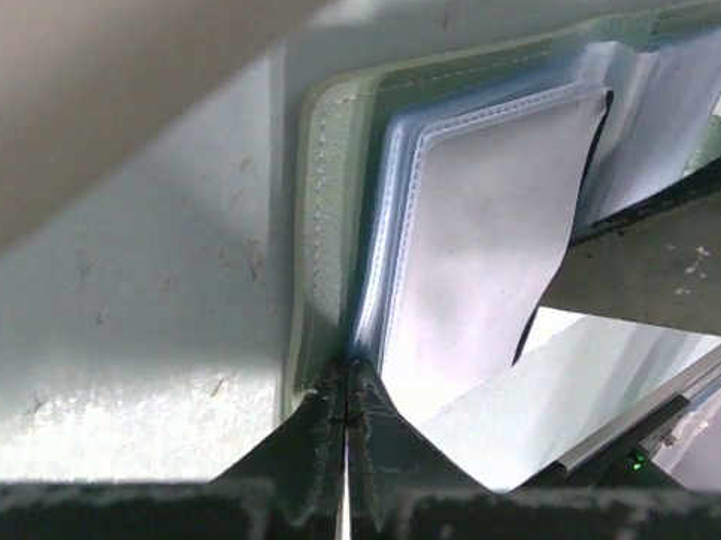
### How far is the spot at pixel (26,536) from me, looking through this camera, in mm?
32 millimetres

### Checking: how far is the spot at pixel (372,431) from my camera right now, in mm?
98 millimetres

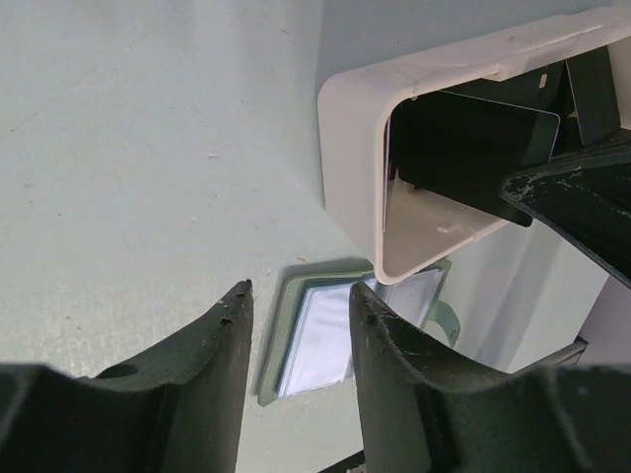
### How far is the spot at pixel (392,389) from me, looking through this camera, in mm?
74 millimetres

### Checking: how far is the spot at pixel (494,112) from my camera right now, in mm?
209 millimetres

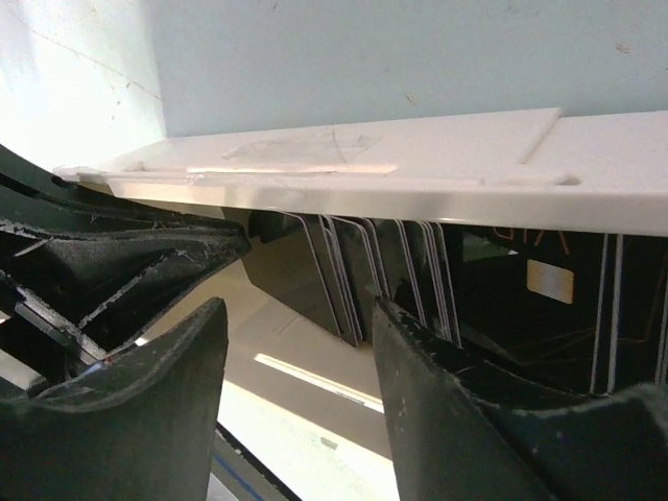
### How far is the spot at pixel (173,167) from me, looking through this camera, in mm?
171 millimetres

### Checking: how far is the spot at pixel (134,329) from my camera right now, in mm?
189 millimetres

